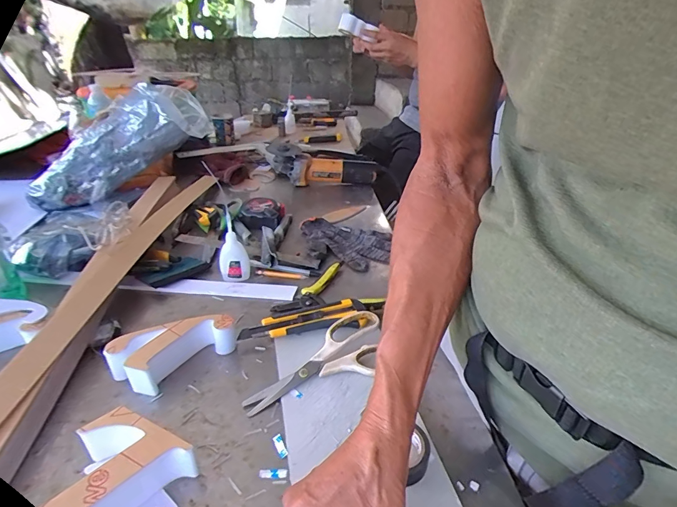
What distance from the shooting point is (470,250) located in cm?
35.2

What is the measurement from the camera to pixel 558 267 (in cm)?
23.2

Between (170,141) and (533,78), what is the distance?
813mm

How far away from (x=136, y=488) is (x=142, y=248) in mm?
390

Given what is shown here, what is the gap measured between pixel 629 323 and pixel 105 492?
373 mm

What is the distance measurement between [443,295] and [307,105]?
6.002 ft

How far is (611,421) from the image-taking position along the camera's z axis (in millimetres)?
230

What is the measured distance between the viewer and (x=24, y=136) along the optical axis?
1.342 metres

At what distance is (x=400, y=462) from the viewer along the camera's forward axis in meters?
0.271

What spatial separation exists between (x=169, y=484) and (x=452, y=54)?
0.418 metres

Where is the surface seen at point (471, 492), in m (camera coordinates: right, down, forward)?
(0.116, 0.209, 0.344)

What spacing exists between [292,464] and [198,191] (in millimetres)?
672

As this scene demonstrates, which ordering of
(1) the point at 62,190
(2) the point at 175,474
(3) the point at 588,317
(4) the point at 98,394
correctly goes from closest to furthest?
1. (3) the point at 588,317
2. (2) the point at 175,474
3. (4) the point at 98,394
4. (1) the point at 62,190

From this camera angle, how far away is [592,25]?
6.83 inches

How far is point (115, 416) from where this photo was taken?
1.172 feet

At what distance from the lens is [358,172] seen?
3.261ft

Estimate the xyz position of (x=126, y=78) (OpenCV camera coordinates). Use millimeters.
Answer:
(-596, -491, 1104)

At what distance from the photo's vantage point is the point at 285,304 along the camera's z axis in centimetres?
56.9

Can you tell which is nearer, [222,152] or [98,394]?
[98,394]

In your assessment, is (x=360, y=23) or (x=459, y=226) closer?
(x=459, y=226)

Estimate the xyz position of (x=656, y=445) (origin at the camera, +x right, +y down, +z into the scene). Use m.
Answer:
(0.178, 0.108, 0.220)

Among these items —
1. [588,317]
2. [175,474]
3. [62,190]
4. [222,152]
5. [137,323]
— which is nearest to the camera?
[588,317]

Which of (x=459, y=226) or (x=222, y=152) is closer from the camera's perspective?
(x=459, y=226)
